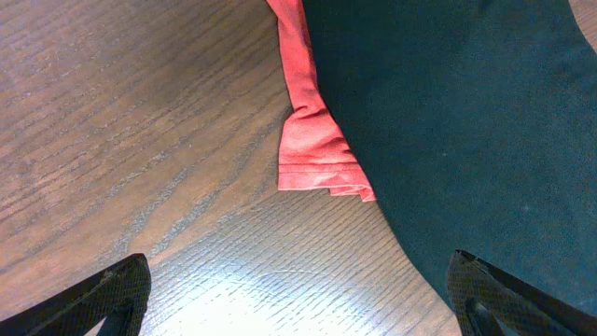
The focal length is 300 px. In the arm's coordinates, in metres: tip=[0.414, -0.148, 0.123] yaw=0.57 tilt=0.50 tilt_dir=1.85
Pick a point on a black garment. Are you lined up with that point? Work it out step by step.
Black garment: at (459, 77)
Where the gripper would land: (269, 222)
Gap right in the image ≈ 0.149 m
Gap up in the image ≈ 0.114 m
Image right, in the arm's axes = (cos(yaw), sin(yaw)) = (cos(0.57), sin(0.57)) = (0.842, 0.540)
Image up, in the arm's axes = (-sin(yaw), cos(yaw)) = (-0.540, 0.842)
Move = gap right · image right + gap up · image up = 0.149 · (0.842, 0.540) + 0.114 · (-0.540, 0.842) = (0.064, 0.176) m
Goal = tip + move = (0.414, -0.148) + (0.064, 0.176) = (0.478, 0.028) m
Length of the move = √(0.064² + 0.176²) = 0.187 m
Lined up (within 0.02 m)? 0.187 ≥ 0.02, so no
